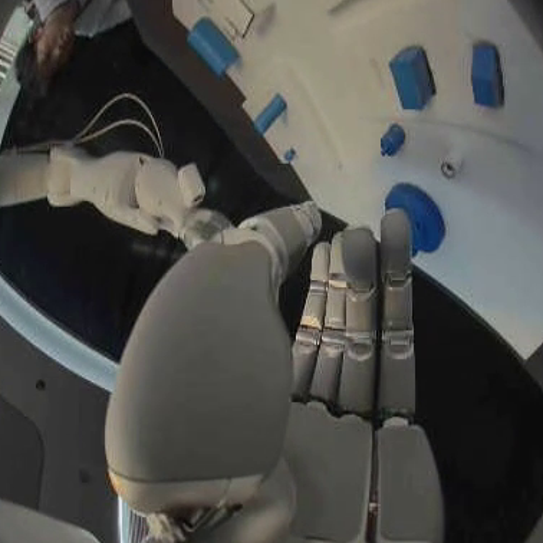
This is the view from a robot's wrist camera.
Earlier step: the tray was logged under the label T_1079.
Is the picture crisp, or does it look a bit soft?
A bit soft and grainy
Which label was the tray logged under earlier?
T_1079
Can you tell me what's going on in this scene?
A robotic hand with jointed fingers fills the foreground, and a second robotic hand reaches in from the left. Beyond them is a pale surface with several separate objects on it, next to a black area. Part of a person is visible in the top left corner.
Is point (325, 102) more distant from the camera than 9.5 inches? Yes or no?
no
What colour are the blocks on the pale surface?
Blue
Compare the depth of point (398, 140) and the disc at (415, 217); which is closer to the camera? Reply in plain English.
Should be point (398, 140).
